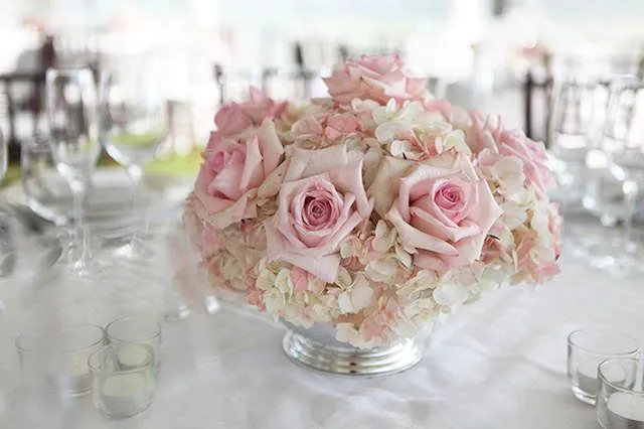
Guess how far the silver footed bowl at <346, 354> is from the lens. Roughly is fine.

~100 cm.

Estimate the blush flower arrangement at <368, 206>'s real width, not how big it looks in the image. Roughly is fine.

~29 cm.

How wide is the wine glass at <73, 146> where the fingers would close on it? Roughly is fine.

~6 cm.

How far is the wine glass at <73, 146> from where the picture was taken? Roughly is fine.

~143 cm.

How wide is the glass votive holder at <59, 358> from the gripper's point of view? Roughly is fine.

~7 cm.

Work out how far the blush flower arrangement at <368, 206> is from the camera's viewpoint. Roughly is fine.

~90 cm.

